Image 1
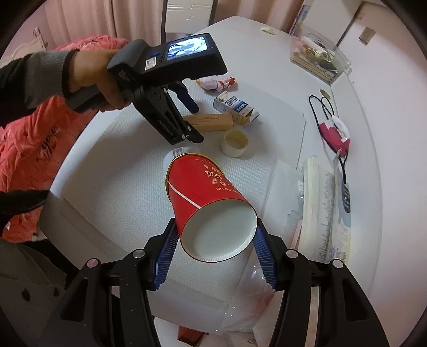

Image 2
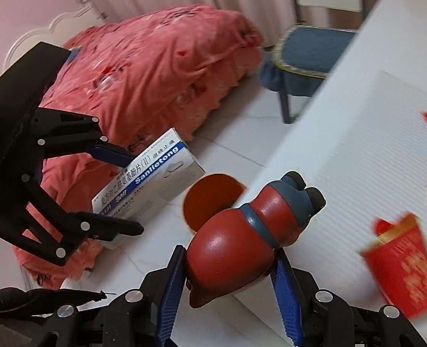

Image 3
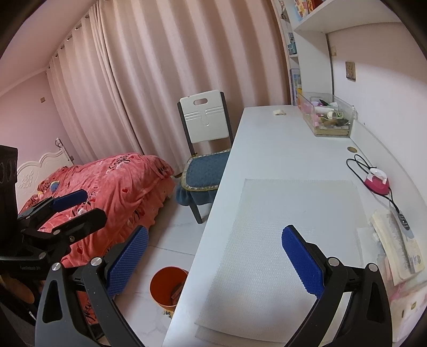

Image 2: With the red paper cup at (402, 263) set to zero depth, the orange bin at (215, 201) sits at 31in.
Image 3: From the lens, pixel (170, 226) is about 53in away.
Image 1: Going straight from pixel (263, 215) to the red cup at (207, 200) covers 7in.
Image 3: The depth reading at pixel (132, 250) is 3in.
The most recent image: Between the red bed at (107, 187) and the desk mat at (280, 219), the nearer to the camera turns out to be the desk mat.
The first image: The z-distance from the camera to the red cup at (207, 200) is 4in.
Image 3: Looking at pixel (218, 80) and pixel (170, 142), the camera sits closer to pixel (218, 80).
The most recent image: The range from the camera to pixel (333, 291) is 2in.
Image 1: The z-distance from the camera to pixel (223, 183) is 4in.
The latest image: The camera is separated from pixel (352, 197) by 13in.
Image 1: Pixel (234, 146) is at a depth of 10in.
